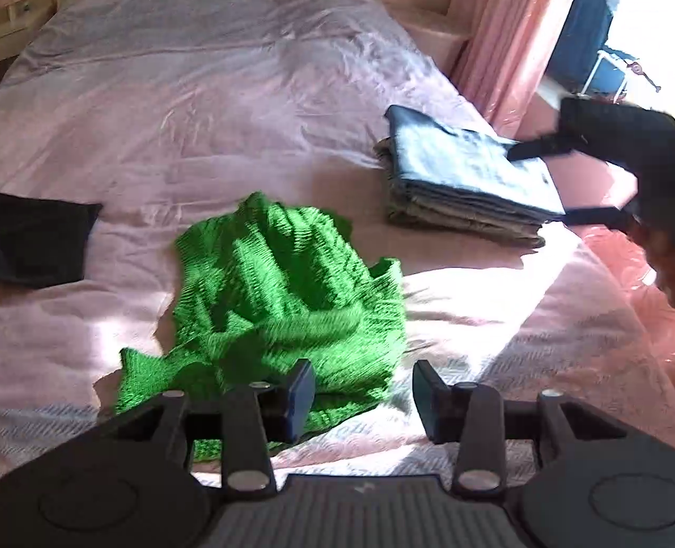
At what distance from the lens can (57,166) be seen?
2.040 ft

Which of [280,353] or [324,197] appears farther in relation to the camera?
[324,197]

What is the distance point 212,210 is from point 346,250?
0.23 m

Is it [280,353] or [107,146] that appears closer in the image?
[280,353]

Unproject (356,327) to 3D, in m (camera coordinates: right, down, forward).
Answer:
(0.021, 0.062, 0.454)

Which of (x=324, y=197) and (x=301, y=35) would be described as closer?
(x=324, y=197)

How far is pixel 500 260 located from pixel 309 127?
1.585ft

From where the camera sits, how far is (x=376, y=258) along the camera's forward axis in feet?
1.98

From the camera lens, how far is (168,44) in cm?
101.3

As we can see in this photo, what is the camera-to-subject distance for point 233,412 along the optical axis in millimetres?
87

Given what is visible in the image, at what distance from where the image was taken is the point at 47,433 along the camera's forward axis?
0.33 m

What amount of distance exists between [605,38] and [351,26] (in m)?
1.14

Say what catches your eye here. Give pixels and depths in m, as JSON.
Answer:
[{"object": "bed", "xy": [202, 93], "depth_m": 0.838}]

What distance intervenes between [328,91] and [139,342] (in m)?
0.75

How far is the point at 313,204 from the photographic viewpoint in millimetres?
660

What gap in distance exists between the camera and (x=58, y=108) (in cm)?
74.7

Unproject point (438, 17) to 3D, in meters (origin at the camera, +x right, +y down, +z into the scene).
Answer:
(0.516, -1.370, 1.720)

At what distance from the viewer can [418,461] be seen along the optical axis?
1.290 ft
